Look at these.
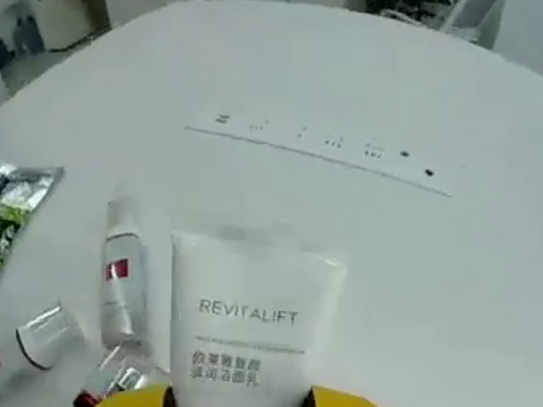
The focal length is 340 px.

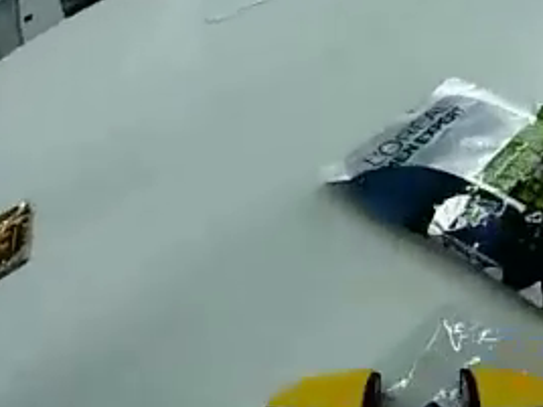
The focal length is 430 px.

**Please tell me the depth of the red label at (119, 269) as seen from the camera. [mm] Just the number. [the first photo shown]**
207

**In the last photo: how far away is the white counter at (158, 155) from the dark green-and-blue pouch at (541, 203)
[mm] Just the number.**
226

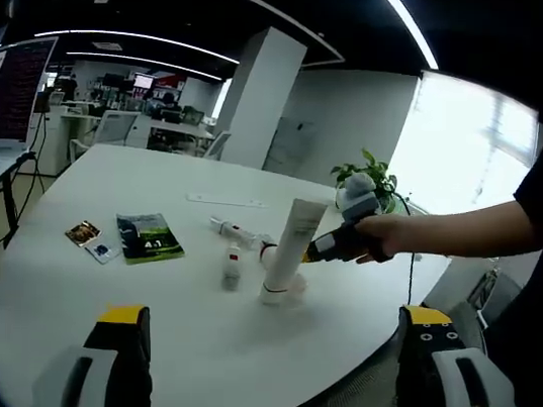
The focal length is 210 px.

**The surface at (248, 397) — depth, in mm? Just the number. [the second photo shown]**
141

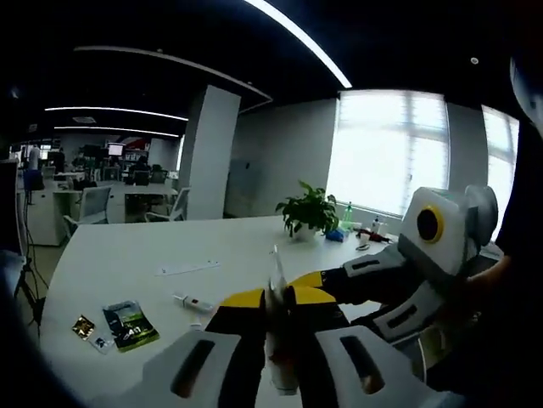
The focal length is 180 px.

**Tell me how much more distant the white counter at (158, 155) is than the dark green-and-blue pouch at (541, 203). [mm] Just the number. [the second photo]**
123

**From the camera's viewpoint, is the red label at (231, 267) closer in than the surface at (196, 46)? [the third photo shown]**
Yes

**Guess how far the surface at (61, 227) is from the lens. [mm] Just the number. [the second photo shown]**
250

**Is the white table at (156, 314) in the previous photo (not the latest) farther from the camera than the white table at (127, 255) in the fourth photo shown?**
No

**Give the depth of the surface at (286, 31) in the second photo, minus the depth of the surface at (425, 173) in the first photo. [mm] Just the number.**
59

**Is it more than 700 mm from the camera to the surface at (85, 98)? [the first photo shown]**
No

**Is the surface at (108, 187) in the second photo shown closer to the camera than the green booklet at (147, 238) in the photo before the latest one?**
Yes

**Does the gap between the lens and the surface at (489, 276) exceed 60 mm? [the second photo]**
Yes

